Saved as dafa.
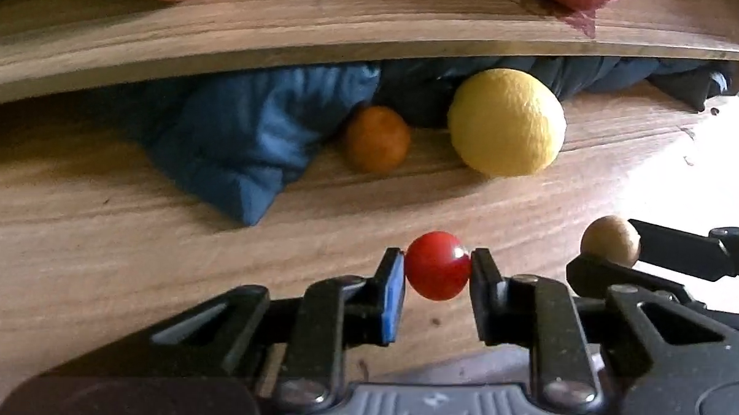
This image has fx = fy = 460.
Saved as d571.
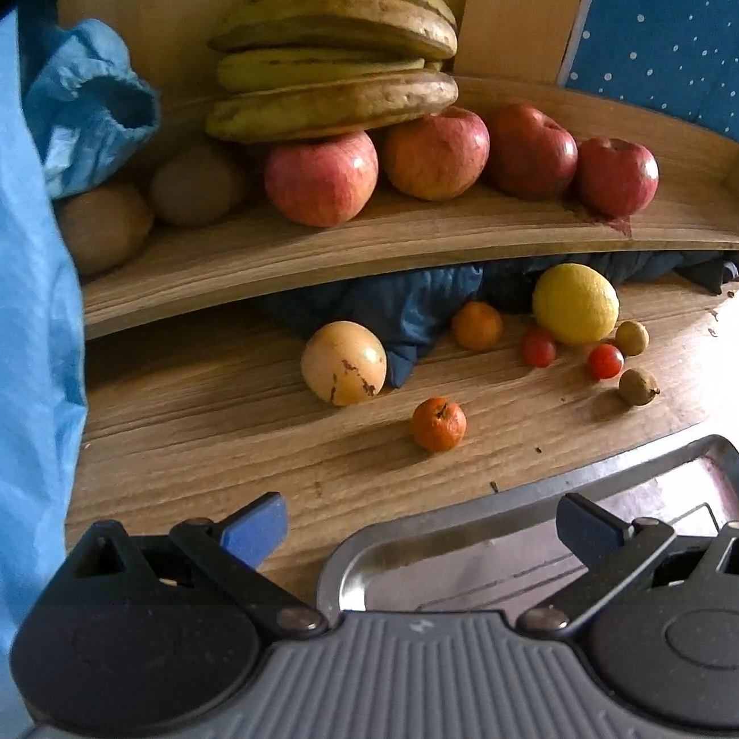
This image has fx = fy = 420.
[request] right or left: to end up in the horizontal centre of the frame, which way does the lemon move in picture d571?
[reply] left
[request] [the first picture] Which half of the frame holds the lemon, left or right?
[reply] right
